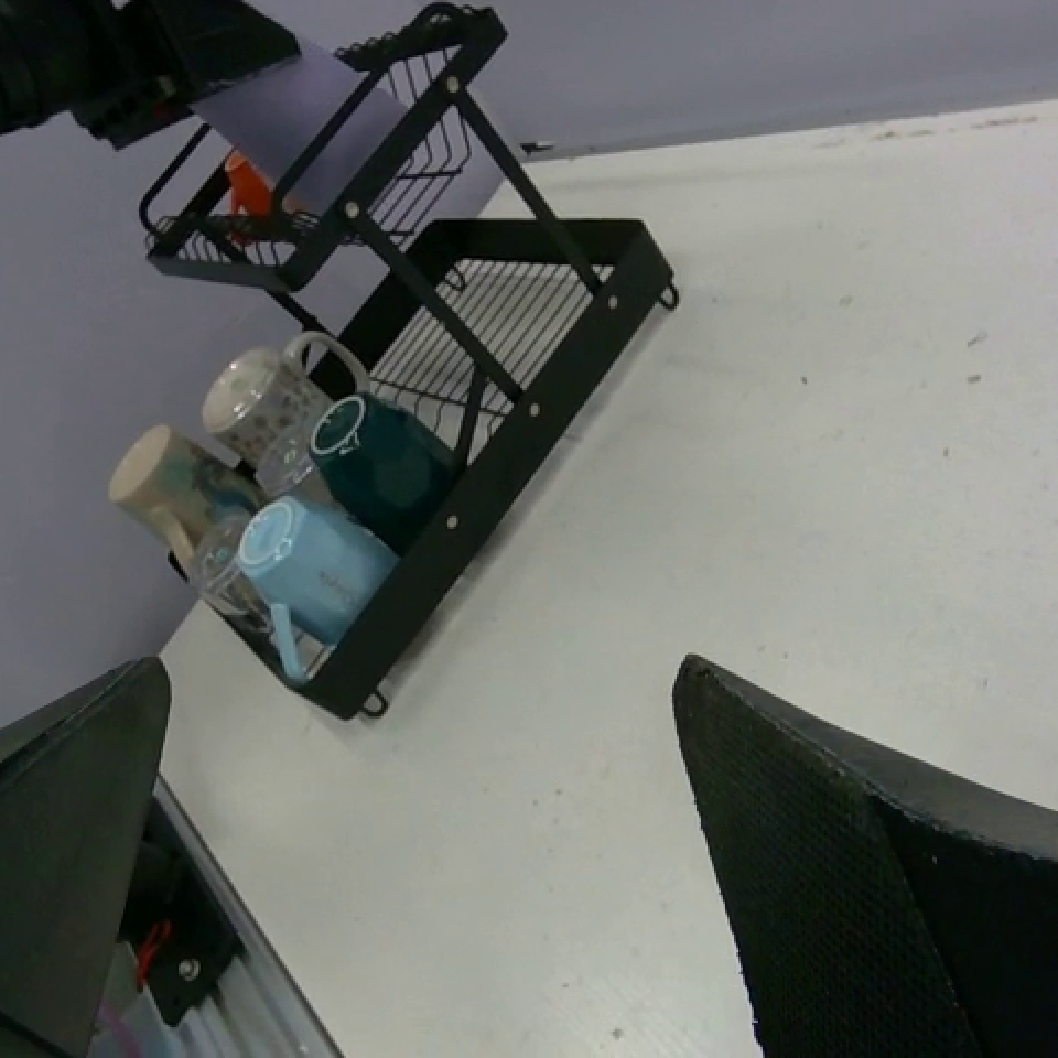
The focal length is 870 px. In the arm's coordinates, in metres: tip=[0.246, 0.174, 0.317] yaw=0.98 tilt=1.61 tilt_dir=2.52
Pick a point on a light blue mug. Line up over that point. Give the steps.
Light blue mug: at (316, 567)
Going straight down, the gripper lands at: (917, 1016)
Gap right in the image ≈ -0.230 m
Gap up in the image ≈ 0.266 m
Image right, in the arm's axes = (cos(yaw), sin(yaw)) = (cos(0.98), sin(0.98)) = (0.557, 0.830)
Image up, in the arm's axes = (-sin(yaw), cos(yaw)) = (-0.830, 0.557)
Move = gap right × image right + gap up × image up = -0.230 × (0.557, 0.830) + 0.266 × (-0.830, 0.557) = (-0.349, -0.043) m
Target = tip + move = (0.246, 0.174) + (-0.349, -0.043) = (-0.103, 0.131) m
Distance to move = √((-0.349)² + (-0.043)²) = 0.352 m
Lined up to begin with (within 0.02 m)? 0.352 ≥ 0.02, so no
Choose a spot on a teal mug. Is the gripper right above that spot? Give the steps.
Teal mug: at (391, 472)
Going straight down, the gripper lands at: (917, 1016)
Gap right in the image ≈ -0.176 m
Gap up in the image ≈ 0.322 m
Image right, in the arm's axes = (cos(yaw), sin(yaw)) = (cos(0.98), sin(0.98)) = (0.557, 0.830)
Image up, in the arm's axes = (-sin(yaw), cos(yaw)) = (-0.830, 0.557)
Move = gap right × image right + gap up × image up = -0.176 × (0.557, 0.830) + 0.322 × (-0.830, 0.557) = (-0.365, 0.033) m
Target = tip + move = (0.246, 0.174) + (-0.365, 0.033) = (-0.119, 0.207) m
Distance to move = √((-0.365)² + 0.033²) = 0.366 m
Lined up (within 0.02 m)? 0.366 ≥ 0.02, so no
